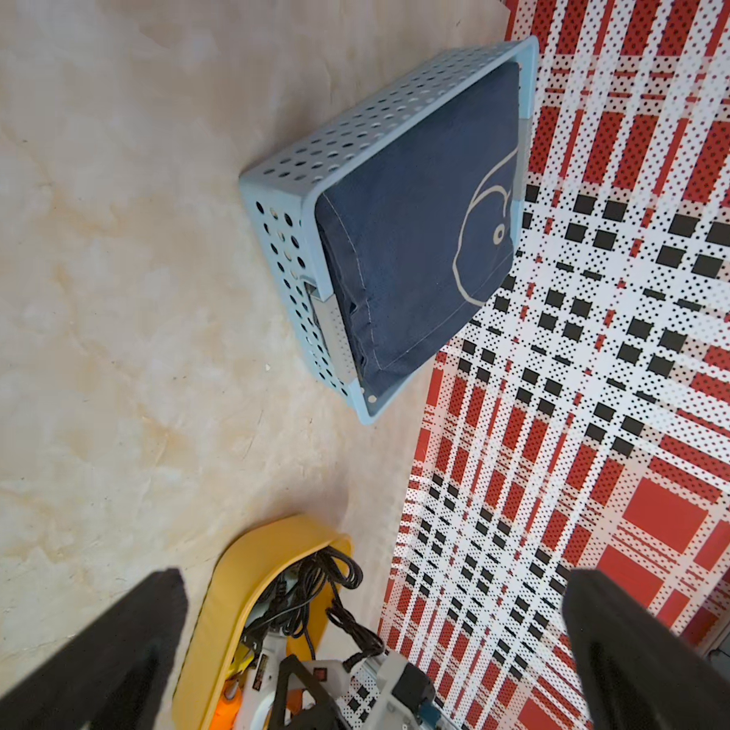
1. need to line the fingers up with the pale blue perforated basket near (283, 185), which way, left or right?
Left.
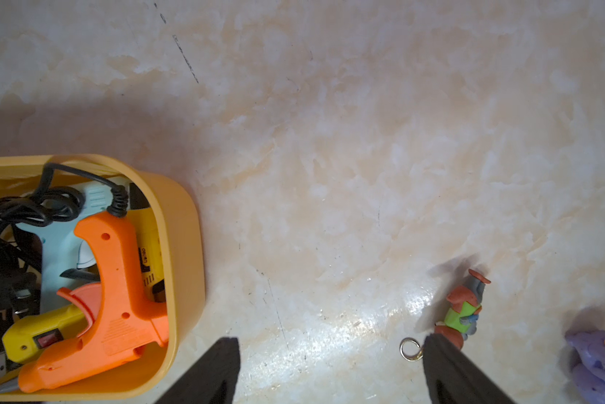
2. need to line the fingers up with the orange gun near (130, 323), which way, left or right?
Left.
